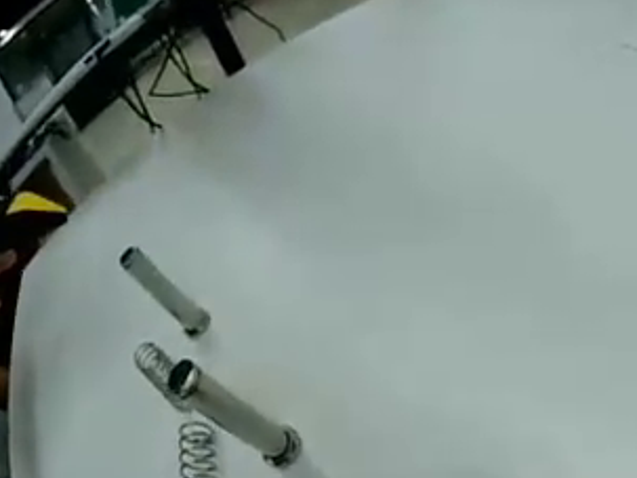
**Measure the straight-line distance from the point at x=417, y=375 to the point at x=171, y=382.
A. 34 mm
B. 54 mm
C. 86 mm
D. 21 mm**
C

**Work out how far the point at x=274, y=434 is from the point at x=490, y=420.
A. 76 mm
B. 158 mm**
A

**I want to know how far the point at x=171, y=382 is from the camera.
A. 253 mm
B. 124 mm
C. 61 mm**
B

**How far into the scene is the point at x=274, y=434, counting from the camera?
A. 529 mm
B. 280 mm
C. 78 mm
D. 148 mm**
D

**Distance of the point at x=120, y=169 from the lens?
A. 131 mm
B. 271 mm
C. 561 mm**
C

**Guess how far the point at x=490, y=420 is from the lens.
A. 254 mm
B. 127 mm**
B

